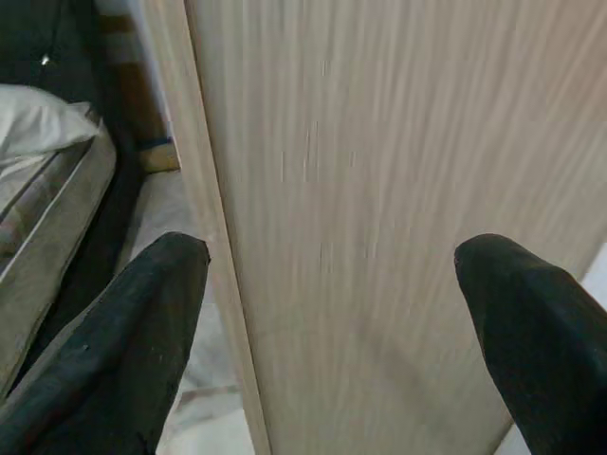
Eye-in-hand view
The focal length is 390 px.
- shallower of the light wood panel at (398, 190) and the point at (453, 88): the point at (453, 88)
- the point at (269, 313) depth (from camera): 25.7 cm
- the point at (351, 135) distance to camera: 18.8 cm
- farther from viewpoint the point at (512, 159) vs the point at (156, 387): the point at (512, 159)
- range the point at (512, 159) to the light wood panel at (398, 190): 6.7 cm
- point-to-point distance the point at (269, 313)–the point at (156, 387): 19.0 cm
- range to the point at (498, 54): 17.8 cm
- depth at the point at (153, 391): 6.8 cm
